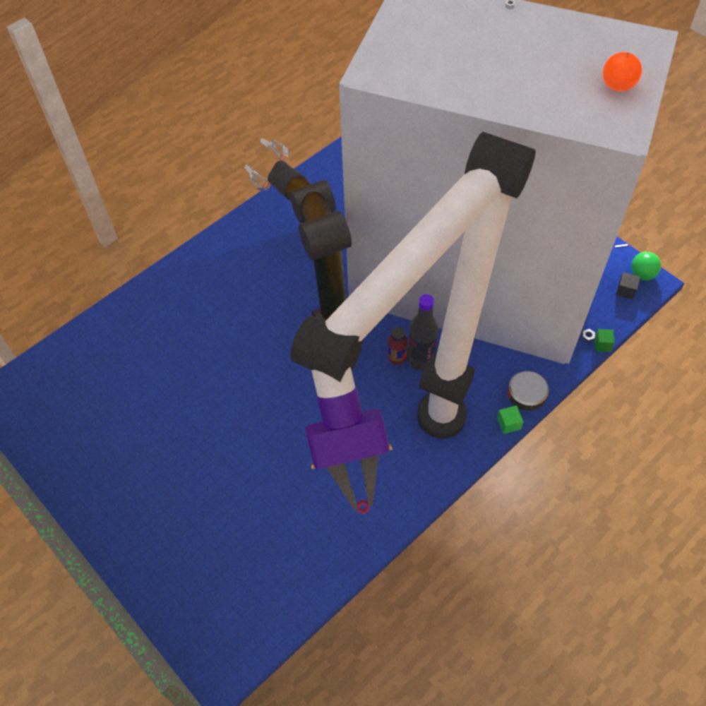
[request] For a two-finger grasp, how wide is the can at <527, 390>? Report lengths in metres. Tell me briefly.
[reply] I'd say 0.08 m.
[request] How much jaw opening does the ball at <646, 265> require? Report lengths in metres. Tell me briefly.
[reply] It's about 0.07 m across.
[request] Judging from the image, how far is the block at <603, 340> from the cube at <627, 285>? Report lengths in metres. Tell me briefly.
[reply] About 0.17 m apart.
